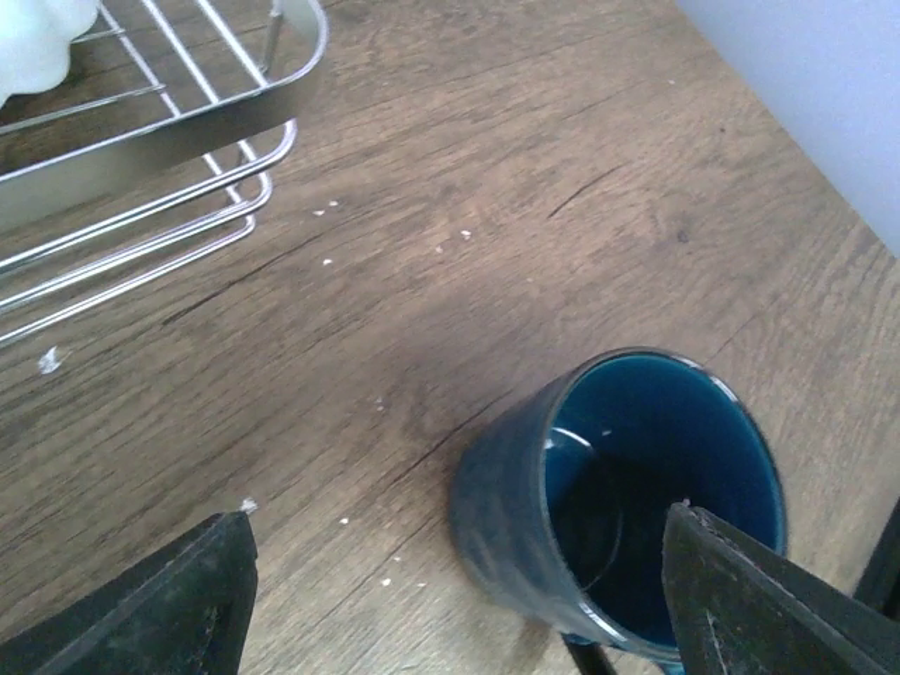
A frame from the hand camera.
Compared with the spot now at the image centre, does the rack at 142,134 slip out of the picture later or earlier when the camera turns left? Answer: Later
To make the centring error on the rack at 142,134 worse, should the camera be rotated left or right? Answer: Right
